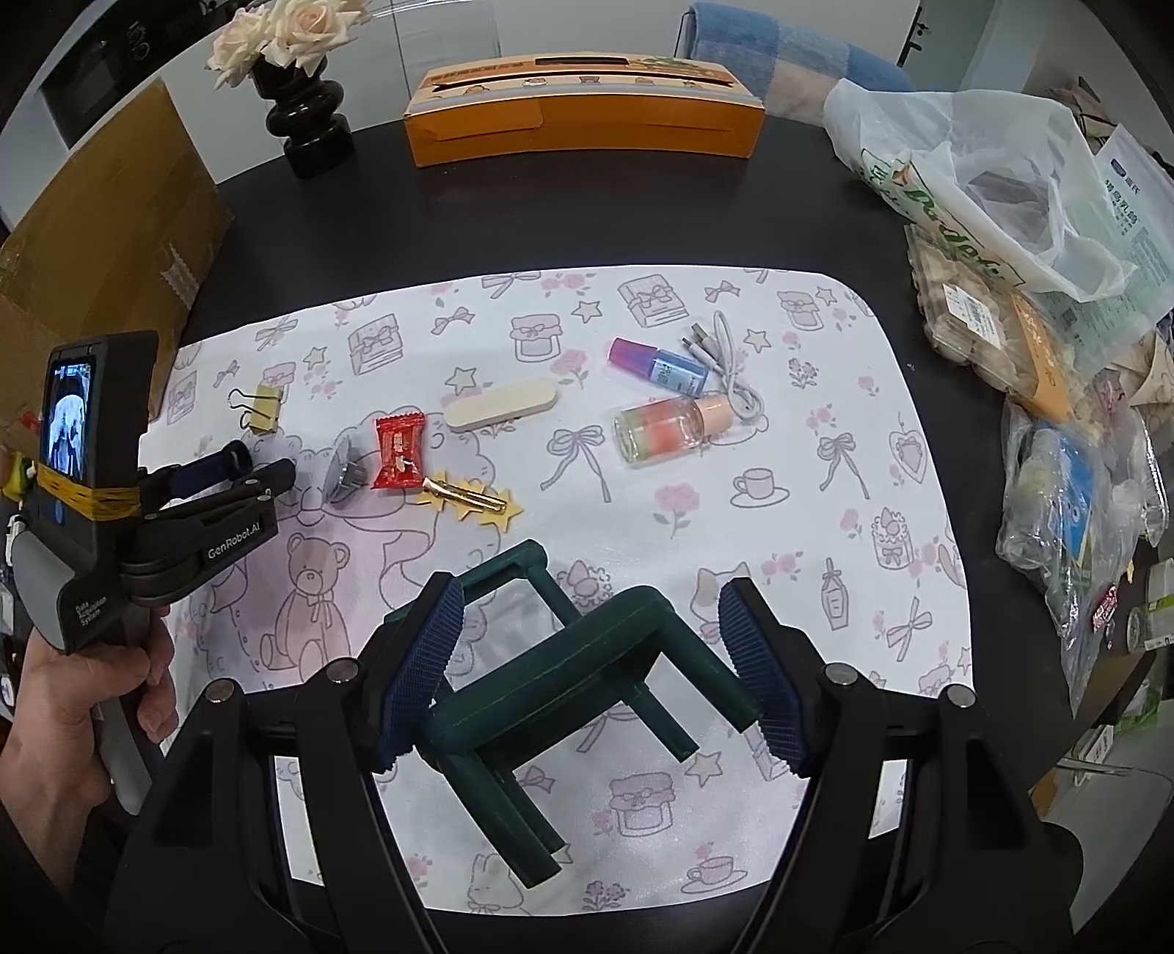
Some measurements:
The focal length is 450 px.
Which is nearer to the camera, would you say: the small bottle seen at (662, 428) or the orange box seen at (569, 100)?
the small bottle

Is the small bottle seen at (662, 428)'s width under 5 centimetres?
yes

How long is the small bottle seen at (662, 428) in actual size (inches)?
about 2.5 inches

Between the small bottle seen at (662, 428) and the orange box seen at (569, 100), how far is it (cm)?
about 31.5 centimetres

